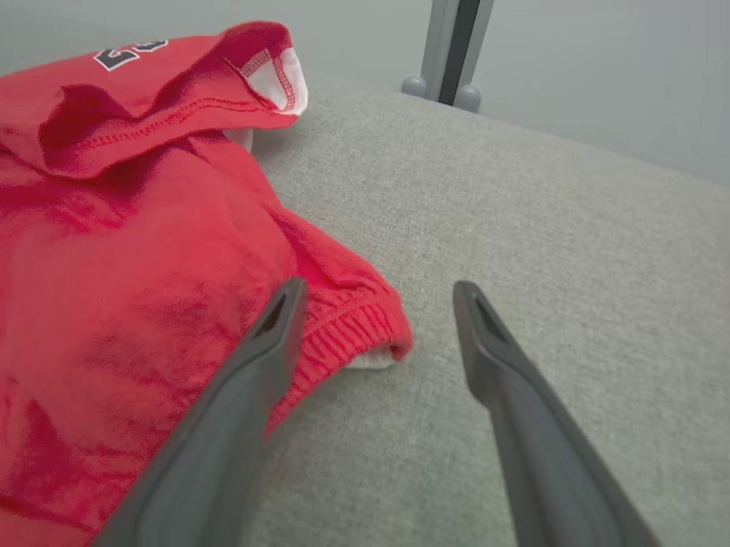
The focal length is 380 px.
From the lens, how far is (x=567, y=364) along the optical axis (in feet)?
0.423

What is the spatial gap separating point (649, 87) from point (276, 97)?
0.559m

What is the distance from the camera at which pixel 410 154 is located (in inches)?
8.57

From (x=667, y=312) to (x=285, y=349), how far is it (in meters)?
0.163

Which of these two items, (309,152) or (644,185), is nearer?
(309,152)

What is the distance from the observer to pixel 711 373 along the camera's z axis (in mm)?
131

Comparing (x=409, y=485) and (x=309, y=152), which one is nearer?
(x=409, y=485)

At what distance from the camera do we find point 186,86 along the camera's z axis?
0.190m

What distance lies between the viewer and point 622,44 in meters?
0.485

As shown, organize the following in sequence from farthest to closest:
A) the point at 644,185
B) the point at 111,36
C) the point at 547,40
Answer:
the point at 547,40 → the point at 111,36 → the point at 644,185

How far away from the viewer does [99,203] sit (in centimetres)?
14.4

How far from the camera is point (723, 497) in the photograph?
101 mm

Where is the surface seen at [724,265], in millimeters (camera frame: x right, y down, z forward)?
(187, -5, 178)

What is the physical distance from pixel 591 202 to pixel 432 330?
13.9cm

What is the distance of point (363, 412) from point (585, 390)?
0.079 m

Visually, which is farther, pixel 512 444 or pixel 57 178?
pixel 57 178

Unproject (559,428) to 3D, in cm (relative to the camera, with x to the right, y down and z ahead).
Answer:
(3.5, 2.8, 6.3)

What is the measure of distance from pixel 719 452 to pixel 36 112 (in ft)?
0.905

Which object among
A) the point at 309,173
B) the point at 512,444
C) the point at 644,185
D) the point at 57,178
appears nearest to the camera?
the point at 512,444

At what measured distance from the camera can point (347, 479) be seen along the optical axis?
0.330 ft

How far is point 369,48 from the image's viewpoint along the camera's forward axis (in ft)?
1.974

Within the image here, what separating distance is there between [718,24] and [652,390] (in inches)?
22.52

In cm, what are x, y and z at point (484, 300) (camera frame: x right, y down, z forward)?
(3.1, 0.7, 9.5)
